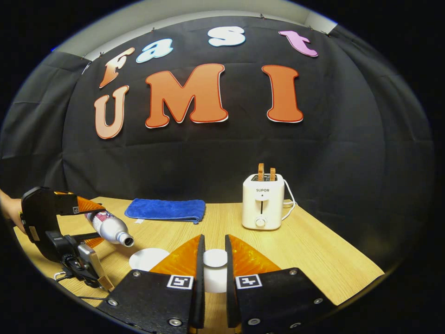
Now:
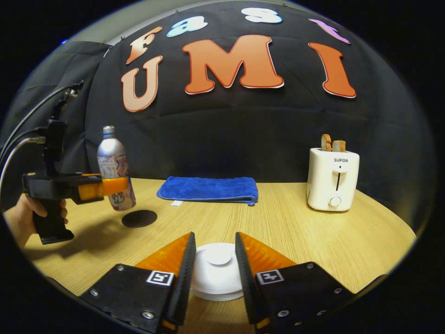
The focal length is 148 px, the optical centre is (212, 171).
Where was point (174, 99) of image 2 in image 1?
[138, 129]
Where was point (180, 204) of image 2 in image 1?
[141, 222]
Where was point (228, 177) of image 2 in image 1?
[183, 198]
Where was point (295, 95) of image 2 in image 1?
[239, 127]
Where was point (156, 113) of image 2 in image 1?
[123, 142]
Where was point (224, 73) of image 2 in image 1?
[177, 108]
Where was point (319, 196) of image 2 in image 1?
[247, 218]
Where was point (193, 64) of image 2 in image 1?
[152, 98]
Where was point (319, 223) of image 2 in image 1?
[246, 239]
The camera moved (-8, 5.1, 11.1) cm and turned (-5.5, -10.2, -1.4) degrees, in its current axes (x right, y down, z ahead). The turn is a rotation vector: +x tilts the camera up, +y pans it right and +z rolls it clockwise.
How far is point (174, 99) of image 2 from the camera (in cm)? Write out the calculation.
Same point in image 1: (138, 129)
Lens distortion: too large to triangulate
Depth by eye ≈ 52.2 cm
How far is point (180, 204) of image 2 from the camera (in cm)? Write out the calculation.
Same point in image 1: (141, 222)
Lens distortion: too large to triangulate
Depth by eye ≈ 41.2 cm
